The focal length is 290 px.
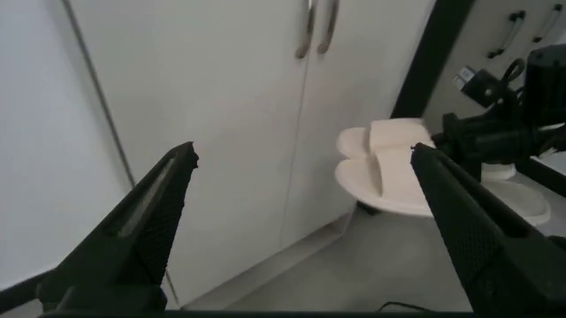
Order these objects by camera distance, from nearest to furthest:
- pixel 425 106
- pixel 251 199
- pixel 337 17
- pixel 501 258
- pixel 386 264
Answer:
1. pixel 501 258
2. pixel 337 17
3. pixel 251 199
4. pixel 425 106
5. pixel 386 264

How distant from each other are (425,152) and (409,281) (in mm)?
682

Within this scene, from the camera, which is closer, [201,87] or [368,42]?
[201,87]

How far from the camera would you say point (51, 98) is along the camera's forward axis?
6.20 inches

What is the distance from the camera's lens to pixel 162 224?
9.5cm

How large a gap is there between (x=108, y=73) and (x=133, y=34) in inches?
1.06

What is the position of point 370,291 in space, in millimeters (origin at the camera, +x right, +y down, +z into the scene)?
(208, 298, 656)

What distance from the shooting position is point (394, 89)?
0.398m

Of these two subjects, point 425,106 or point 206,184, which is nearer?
point 206,184

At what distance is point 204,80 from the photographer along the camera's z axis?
21.2cm

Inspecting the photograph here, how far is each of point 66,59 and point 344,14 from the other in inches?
8.80

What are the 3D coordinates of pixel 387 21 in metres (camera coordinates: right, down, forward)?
(0.118, -0.153, 0.313)

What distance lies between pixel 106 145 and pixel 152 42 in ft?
0.243

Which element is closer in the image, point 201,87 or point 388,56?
point 201,87

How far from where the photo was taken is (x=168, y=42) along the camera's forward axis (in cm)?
18.1

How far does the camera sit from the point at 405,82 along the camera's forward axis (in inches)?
16.09

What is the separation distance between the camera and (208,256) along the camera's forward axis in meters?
0.344

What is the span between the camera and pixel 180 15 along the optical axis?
177 mm

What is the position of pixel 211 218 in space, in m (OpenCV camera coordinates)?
(-0.073, 0.061, 0.307)

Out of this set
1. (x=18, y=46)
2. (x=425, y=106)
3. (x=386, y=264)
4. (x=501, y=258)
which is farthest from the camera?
(x=386, y=264)

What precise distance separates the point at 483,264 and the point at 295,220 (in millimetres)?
361

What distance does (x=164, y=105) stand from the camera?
7.96 inches

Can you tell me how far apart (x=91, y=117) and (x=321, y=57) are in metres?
0.200
